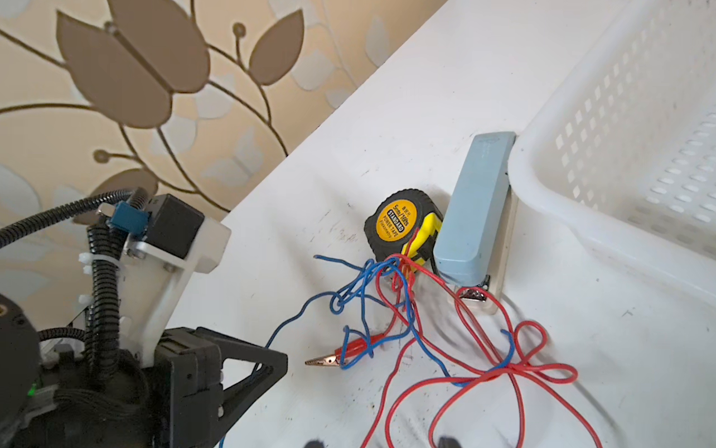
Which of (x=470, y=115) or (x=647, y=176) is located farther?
(x=470, y=115)

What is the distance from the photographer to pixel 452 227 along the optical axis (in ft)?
0.89

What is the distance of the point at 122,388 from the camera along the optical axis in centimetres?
20.4

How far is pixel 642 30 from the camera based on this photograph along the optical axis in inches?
9.51

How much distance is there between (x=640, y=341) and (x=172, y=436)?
28.1cm

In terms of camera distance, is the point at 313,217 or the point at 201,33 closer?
the point at 313,217

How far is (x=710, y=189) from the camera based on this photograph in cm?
25.3

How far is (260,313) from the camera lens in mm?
403

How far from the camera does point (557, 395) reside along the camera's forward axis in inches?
9.17

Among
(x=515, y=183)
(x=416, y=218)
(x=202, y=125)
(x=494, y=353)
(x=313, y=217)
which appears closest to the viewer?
(x=515, y=183)

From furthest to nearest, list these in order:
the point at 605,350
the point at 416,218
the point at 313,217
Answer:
the point at 313,217, the point at 416,218, the point at 605,350

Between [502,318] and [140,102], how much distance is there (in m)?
0.49

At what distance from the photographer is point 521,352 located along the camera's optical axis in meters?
0.26

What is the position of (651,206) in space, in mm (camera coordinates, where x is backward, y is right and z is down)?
(-266, 216, -12)

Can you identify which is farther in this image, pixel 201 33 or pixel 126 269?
pixel 201 33

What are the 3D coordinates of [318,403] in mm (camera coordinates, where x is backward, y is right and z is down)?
(-313, -32, 143)

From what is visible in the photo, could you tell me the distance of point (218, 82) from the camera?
0.53m

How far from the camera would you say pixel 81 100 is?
467mm

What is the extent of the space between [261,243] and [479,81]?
31.8 centimetres

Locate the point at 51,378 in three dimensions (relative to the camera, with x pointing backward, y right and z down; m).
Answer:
(-0.193, -0.152, 0.073)

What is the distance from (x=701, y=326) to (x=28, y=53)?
638 millimetres

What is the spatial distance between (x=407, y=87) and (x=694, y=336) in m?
0.40

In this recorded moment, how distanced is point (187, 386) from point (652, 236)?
0.782 feet
